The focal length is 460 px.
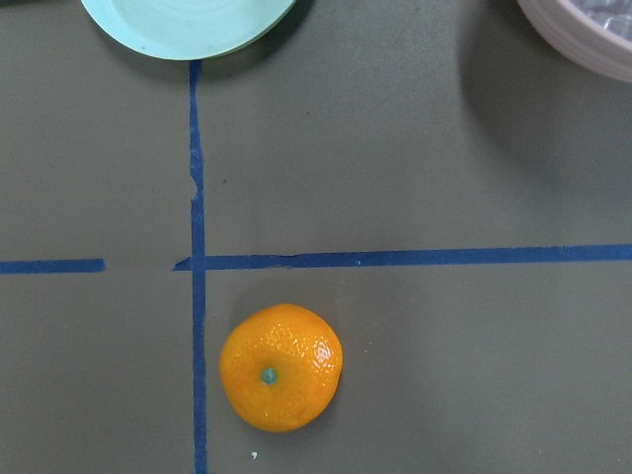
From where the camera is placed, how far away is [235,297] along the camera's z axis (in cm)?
32.0

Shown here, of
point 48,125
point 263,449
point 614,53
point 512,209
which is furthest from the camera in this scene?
point 48,125

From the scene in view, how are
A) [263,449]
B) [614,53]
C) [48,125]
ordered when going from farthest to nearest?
[48,125]
[263,449]
[614,53]

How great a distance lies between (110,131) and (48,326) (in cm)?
15.2

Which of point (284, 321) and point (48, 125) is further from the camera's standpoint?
point (48, 125)

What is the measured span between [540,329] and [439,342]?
2.50 inches

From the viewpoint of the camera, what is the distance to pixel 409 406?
0.991ft

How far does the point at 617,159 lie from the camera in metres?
0.29

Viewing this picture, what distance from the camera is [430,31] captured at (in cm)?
30.5

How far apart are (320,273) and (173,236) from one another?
0.359ft

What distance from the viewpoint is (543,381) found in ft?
0.95

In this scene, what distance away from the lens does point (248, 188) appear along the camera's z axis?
32.1cm

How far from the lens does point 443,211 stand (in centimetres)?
30.1

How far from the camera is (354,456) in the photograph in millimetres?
306

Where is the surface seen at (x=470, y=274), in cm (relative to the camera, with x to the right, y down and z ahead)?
(10.0, 2.5, 29.8)

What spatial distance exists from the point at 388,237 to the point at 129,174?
192 mm

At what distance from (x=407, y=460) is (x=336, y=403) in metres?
0.06

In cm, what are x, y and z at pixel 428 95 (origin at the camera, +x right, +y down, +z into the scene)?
(7.4, -9.3, 30.4)

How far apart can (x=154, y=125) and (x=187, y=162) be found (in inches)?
1.46

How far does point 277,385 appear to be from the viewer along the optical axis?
0.26 meters

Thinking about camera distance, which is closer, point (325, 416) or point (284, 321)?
point (284, 321)

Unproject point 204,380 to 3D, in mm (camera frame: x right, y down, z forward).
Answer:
(-79, 103, 322)
